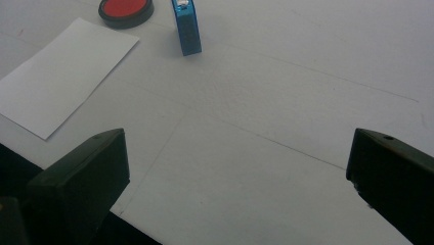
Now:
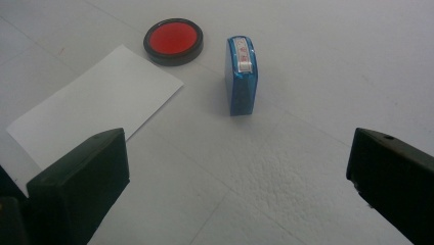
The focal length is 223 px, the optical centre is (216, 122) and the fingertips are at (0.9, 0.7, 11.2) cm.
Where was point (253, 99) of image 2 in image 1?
[198, 35]
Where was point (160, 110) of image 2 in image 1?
[121, 62]
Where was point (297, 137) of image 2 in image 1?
[241, 62]
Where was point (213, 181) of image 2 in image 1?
[174, 104]
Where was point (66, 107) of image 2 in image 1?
[33, 74]
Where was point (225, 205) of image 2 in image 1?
[186, 120]
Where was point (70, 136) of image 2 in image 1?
[41, 95]
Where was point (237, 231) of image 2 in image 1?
[199, 135]
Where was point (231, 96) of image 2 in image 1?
[179, 37]
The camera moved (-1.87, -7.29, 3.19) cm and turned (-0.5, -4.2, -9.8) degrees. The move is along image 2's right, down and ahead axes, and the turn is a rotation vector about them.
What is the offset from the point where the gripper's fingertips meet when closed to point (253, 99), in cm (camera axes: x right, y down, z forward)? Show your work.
In image 1: (198, 35)
Lens distortion: small
Without the rotation = (198, 35) rotated by (0.5, 4.2, 9.8) degrees = (230, 32)
Parallax in y = 32 − 99 = -67 px
Pixels from centre = 32 − 122 = -90 px
Depth = (focal length × move down − pixels from centre × move ahead) / parallax = (223 × (-7.29) − (-90) × 3.19) / (-67) = (-1625.67 − (-287.1)) / (-67) = -1338.57 / (-67) = 20.0 cm
Right of the camera = (x − centre x) × depth / focal length = (253 − 216) × 20.0 / 223 = 3.3 cm
Down from the camera = (y − centre y) × depth / focal length = (99 − 122) × 20.0 / 223 = -2.1 cm
Offset = (right, down, depth) − fingertips = (3.3, -2.1, 20.0) − (0.9, 0.7, 11.2) = (2.4, -2.8, 8.8) cm
Would the fingertips close on that exact spot? no
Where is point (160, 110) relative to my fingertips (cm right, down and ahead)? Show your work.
In image 1: (121, 62)
Lens distortion: small
Without the rotation = (121, 62) rotated by (0.5, 4.2, 9.8) degrees = (151, 48)
Parallax in y = 48 − 110 = -62 px
Pixels from centre = 48 − 122 = -74 px
Depth = (focal length × move down − pixels from centre × move ahead) / parallax = (223 × (-7.29) − (-74) × 3.19) / (-62) = (-1625.67 − (-236.06)) / (-62) = -1389.61 / (-62) = 22.4 cm
Right of the camera = (x − centre x) × depth / focal length = (160 − 216) × 22.4 / 223 = -5.6 cm
Down from the camera = (y − centre y) × depth / focal length = (110 − 122) × 22.4 / 223 = -1.2 cm
Offset = (right, down, depth) − fingertips = (-5.6, -1.2, 22.4) − (0.9, 0.7, 11.2) = (-6.5, -1.9, 11.2) cm
Would the fingertips close on that exact spot? no
